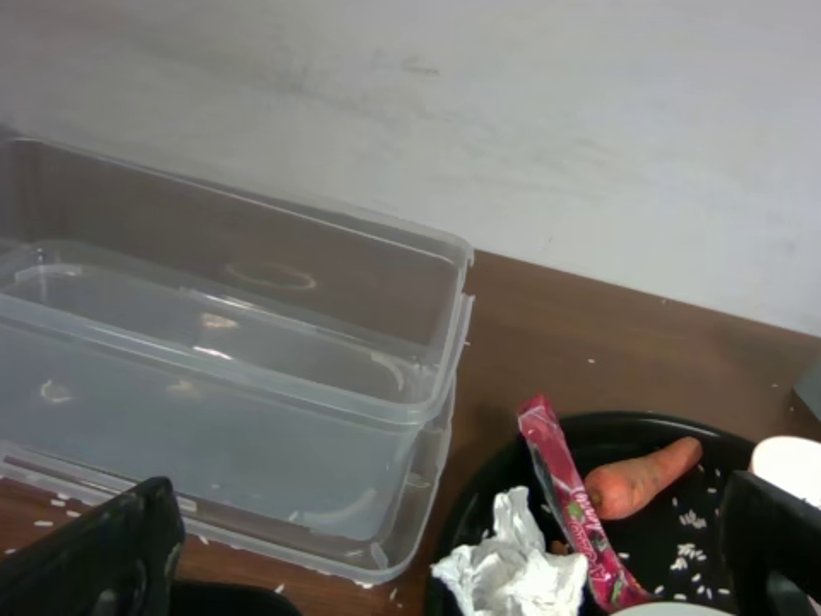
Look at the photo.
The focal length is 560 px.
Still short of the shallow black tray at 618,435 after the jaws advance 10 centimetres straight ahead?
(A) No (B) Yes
B
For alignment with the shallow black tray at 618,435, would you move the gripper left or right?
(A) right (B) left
A
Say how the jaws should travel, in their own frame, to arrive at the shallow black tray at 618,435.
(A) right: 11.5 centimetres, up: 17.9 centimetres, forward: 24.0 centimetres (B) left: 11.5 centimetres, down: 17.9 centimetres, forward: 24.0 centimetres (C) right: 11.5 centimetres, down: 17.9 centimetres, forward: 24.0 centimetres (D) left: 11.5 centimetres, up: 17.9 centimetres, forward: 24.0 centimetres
C
